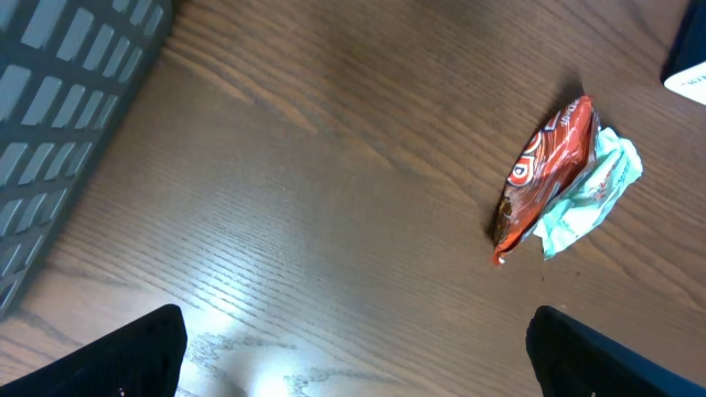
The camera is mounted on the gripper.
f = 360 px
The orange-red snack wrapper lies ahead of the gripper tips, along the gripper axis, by 224 millimetres.
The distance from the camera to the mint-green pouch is 301 millimetres.
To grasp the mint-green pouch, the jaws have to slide right.
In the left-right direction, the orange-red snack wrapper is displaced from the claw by 176 millimetres to the right.
